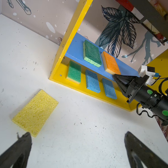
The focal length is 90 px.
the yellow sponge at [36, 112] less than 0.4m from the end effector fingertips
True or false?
true
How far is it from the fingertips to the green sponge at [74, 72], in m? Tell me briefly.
Measured from the fingertips, the green sponge at [74, 72] is 0.371m away.
